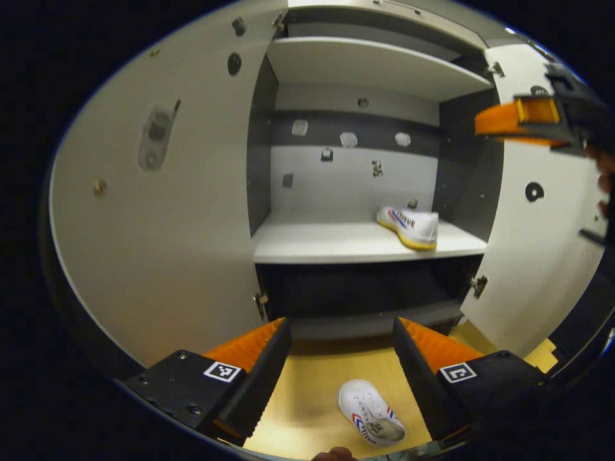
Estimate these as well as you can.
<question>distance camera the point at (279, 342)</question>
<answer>11.8 centimeters</answer>
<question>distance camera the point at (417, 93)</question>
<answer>37.7 centimeters</answer>
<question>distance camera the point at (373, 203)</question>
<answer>52.4 centimeters</answer>
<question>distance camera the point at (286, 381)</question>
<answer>34.6 centimeters</answer>
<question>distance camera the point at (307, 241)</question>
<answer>37.0 centimeters</answer>
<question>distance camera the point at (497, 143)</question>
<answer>23.8 centimeters</answer>
